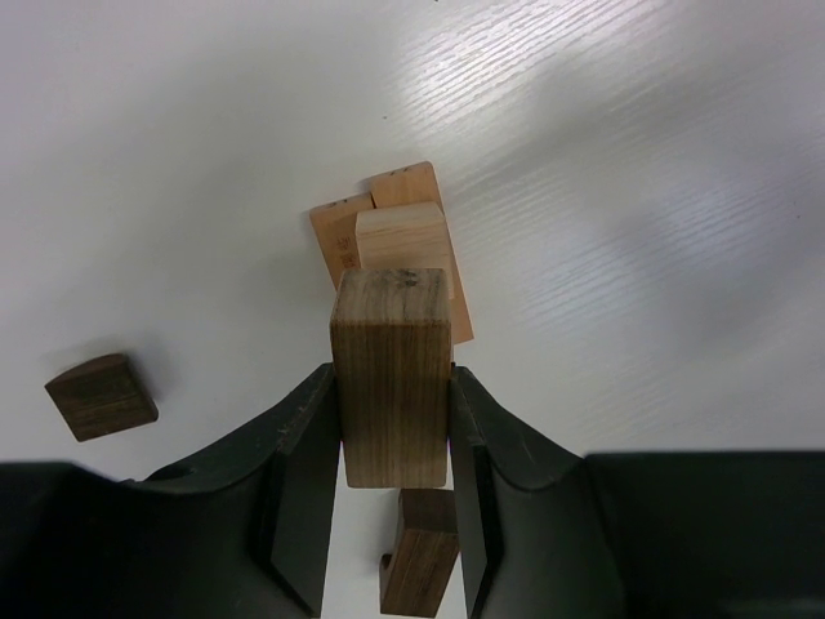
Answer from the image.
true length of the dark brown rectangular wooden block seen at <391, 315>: 6.2 centimeters
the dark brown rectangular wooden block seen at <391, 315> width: 2.9 centimeters
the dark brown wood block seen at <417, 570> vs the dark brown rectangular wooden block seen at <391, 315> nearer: the dark brown rectangular wooden block
